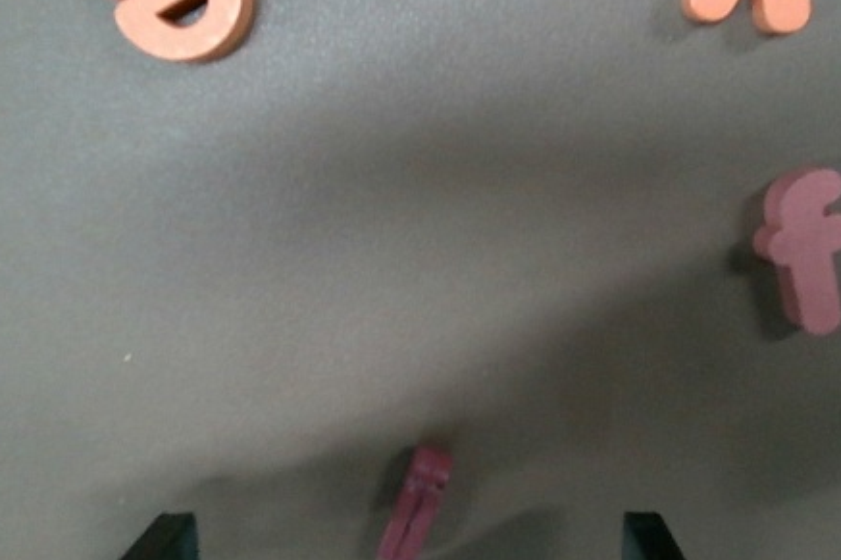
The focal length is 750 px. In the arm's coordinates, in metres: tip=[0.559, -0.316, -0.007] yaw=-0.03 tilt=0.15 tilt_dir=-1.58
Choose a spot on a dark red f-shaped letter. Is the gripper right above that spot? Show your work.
Dark red f-shaped letter: pixel (803, 249)
Spot straight below the gripper: (411, 530)
Offset right in the image ≈ 0.080 m
Offset up in the image ≈ 0.063 m
Image right, in the arm's axes = (cos(yaw), sin(yaw)) = (cos(-0.03), sin(-0.03)) = (1.000, -0.030)
Image up, in the arm's axes = (-sin(yaw), cos(yaw)) = (0.030, 1.000)
Move = offset right × image right + offset up × image up = 0.080 × (1.000, -0.030) + 0.063 × (0.030, 1.000) = (0.082, 0.061) m
Goal = tip + move = (0.559, -0.316) + (0.082, 0.061) = (0.641, -0.255) m
Length of the move = √(0.082² + 0.061²) = 0.102 m
Lined up (within 0.02 m)? 0.102 ≥ 0.02, so no
